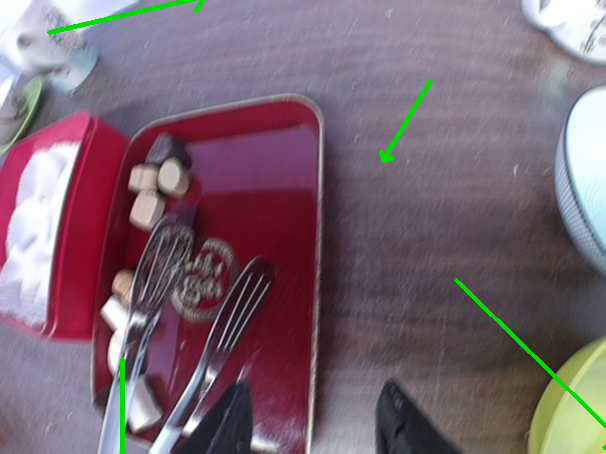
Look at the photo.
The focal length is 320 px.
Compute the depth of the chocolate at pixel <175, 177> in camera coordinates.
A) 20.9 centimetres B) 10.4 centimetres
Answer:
A)
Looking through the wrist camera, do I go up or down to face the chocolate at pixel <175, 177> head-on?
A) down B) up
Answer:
B)
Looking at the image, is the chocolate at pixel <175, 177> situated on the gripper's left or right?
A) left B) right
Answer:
A)
